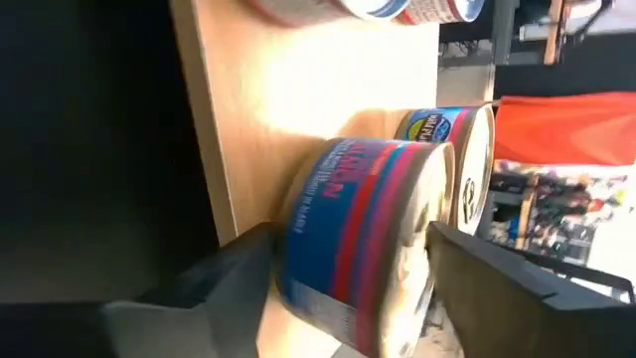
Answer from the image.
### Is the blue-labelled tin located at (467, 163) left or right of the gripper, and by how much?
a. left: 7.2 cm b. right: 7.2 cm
b. right: 7.2 cm

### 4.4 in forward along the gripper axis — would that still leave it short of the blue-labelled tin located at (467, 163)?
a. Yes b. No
b. No

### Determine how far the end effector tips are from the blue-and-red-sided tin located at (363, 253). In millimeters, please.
11 mm.

